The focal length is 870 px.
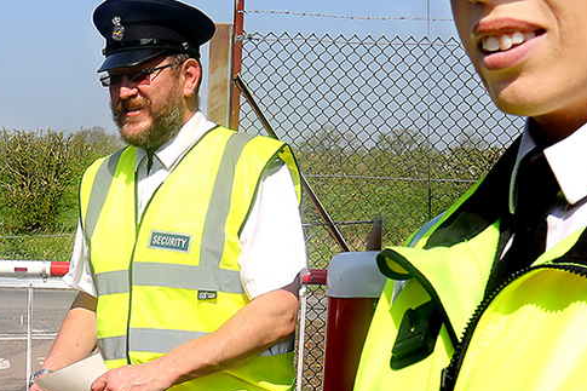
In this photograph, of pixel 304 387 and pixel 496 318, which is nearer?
pixel 496 318

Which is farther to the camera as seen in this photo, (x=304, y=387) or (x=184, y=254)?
(x=304, y=387)

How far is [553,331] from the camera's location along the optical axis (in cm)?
93

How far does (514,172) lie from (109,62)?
222 cm

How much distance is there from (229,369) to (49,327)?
32.3 ft

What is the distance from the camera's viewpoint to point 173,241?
2888 mm

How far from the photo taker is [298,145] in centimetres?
555

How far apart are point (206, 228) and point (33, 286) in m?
2.74

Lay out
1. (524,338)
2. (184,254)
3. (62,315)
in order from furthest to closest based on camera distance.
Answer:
1. (62,315)
2. (184,254)
3. (524,338)

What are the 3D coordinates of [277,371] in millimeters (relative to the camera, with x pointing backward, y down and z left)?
(-2895, 590, 52)

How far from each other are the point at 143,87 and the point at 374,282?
177cm

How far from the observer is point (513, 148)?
1252 mm

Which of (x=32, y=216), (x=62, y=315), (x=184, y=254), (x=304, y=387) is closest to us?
(x=184, y=254)

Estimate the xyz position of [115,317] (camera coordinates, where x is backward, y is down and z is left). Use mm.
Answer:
(-2953, 417, 605)

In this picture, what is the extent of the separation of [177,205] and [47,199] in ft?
64.2

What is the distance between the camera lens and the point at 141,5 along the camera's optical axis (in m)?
3.21

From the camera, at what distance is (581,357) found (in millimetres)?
891

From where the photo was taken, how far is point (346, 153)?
5.63 metres

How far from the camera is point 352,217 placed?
5.98m

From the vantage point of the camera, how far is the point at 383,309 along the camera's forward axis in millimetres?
1226

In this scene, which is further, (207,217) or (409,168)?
(409,168)

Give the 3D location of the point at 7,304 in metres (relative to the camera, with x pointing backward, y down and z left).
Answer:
(-14.69, 1.84, 4.81)

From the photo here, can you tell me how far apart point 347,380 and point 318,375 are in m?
4.01
